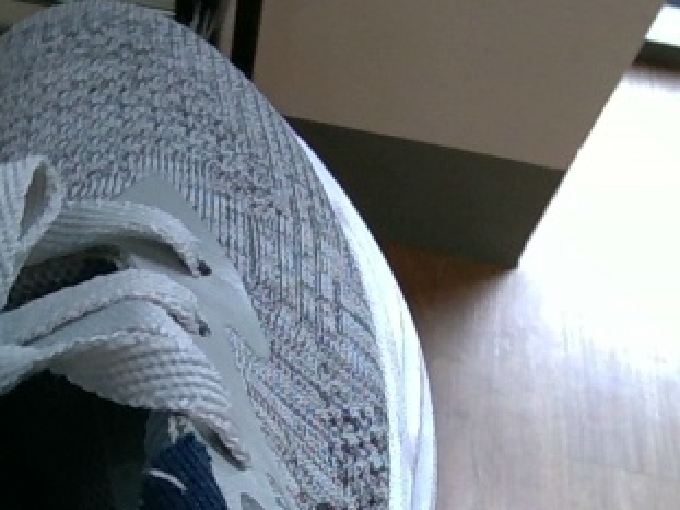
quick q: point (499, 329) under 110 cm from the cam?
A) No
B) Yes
B
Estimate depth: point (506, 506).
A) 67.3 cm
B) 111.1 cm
A
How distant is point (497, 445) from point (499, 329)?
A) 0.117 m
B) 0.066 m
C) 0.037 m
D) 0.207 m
A
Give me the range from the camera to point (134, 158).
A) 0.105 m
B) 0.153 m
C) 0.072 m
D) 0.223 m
B
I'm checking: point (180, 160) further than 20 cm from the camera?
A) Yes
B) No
B
